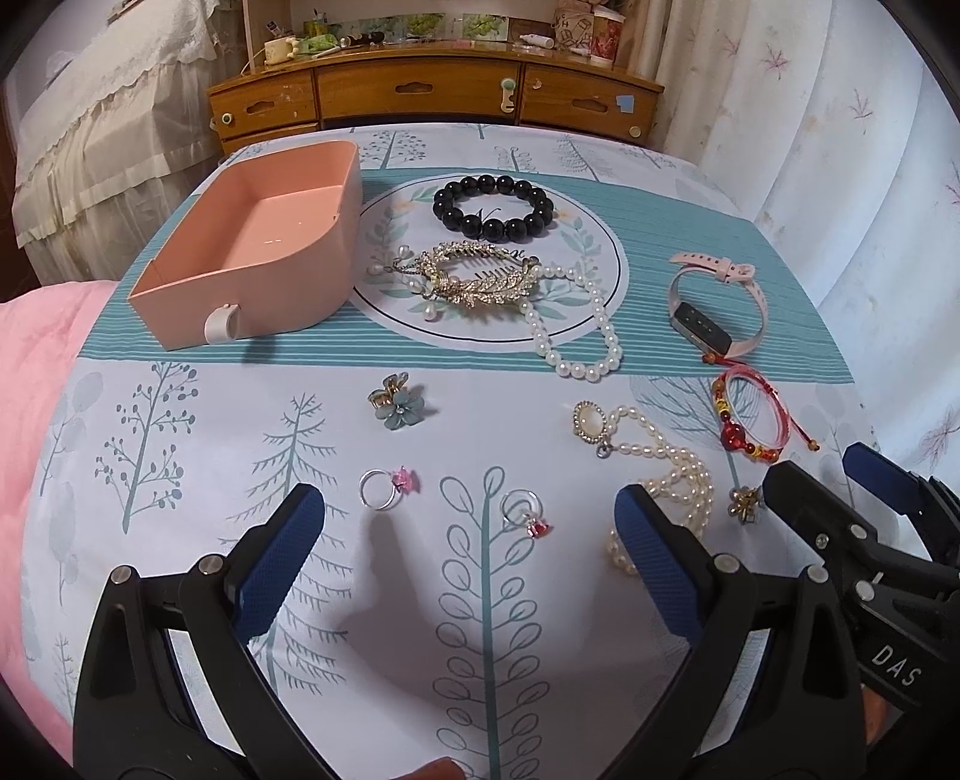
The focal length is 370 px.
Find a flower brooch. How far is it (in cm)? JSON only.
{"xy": [398, 407], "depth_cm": 15.5}
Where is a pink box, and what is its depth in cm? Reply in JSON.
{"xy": [264, 245], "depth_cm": 23.4}
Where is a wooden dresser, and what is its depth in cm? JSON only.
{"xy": [438, 80], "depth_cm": 64.9}
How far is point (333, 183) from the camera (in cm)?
27.8
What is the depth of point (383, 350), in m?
0.184
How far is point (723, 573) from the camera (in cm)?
6.1
